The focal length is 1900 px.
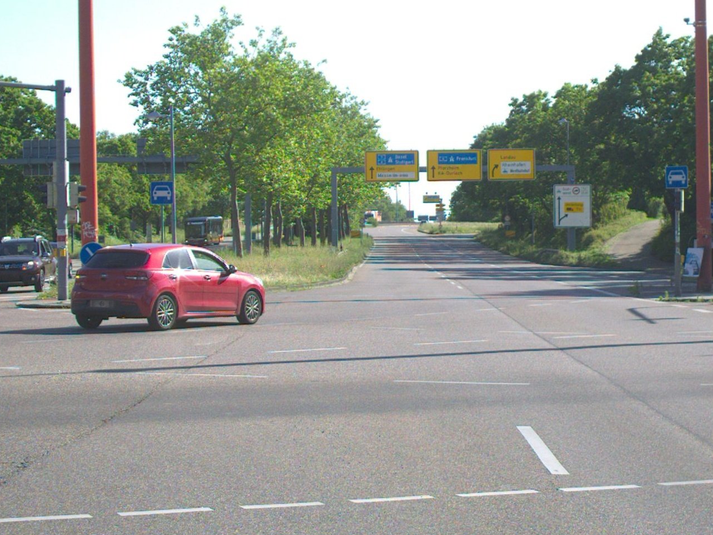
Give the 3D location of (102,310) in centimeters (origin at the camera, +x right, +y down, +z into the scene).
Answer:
(-416, 70, 3113)

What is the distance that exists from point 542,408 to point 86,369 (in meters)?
6.79

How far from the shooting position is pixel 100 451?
45.5ft

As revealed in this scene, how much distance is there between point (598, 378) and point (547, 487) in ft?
28.7

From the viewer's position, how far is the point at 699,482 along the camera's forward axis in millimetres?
12253

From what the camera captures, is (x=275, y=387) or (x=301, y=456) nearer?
(x=301, y=456)

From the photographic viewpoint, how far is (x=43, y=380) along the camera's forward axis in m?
20.3

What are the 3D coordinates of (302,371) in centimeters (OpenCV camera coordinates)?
(-61, 116, 2142)

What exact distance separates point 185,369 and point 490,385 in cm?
408

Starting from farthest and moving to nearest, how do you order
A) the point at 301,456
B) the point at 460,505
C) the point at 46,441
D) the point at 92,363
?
the point at 92,363 > the point at 46,441 > the point at 301,456 > the point at 460,505

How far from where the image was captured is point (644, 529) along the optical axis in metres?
10.4

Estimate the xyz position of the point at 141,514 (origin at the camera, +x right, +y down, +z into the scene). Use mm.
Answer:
(-1227, 1395, 10846)

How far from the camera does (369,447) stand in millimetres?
14192

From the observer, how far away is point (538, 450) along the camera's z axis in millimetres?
13963

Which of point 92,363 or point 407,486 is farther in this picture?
point 92,363

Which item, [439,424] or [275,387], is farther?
[275,387]

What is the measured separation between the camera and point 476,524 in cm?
1050

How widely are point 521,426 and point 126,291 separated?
16106mm

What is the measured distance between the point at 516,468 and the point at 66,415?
199 inches

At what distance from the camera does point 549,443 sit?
1444 centimetres

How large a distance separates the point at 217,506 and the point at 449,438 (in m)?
3.98

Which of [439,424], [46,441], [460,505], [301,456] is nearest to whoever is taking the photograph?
[460,505]

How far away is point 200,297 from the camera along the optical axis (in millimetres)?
32113
